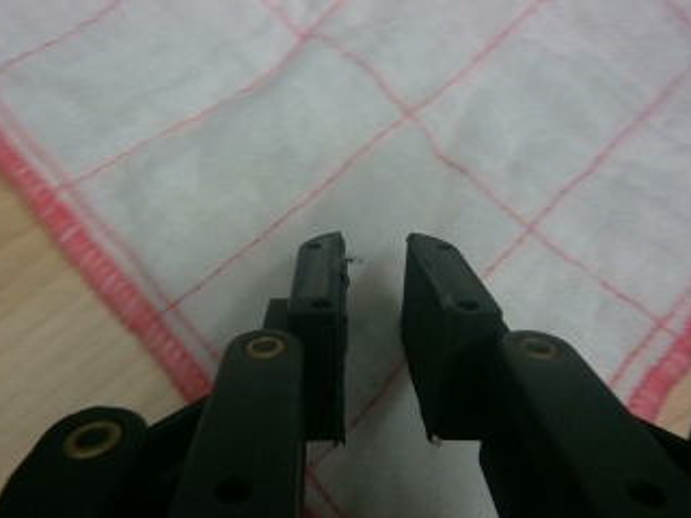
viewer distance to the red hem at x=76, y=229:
4.6 inches.
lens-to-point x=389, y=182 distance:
5.1 inches.
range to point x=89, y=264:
4.5 inches.
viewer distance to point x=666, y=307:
4.7 inches.
